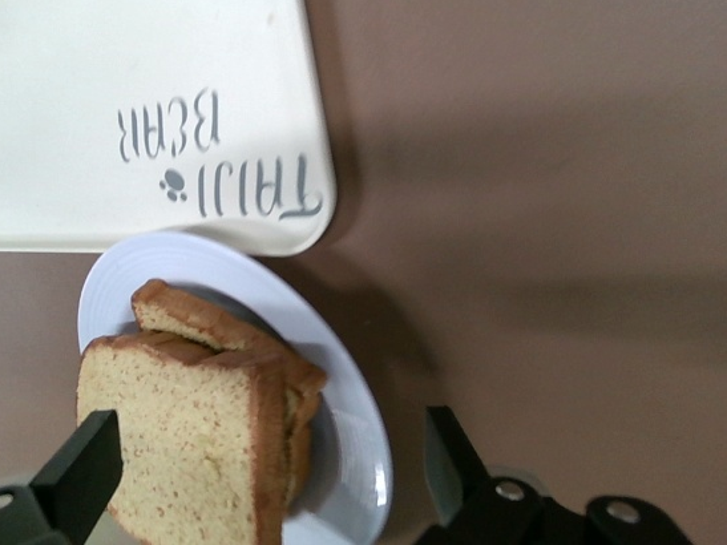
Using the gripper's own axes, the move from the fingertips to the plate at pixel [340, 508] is 2.9 centimetres right, 10.0 centimetres down and 9.4 centimetres forward.
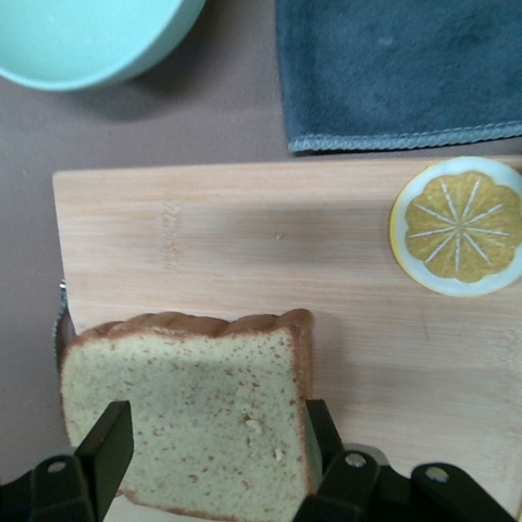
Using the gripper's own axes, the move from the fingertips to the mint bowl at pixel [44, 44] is 8.5 centimetres left, 15.9 centimetres up and 5.4 centimetres forward.
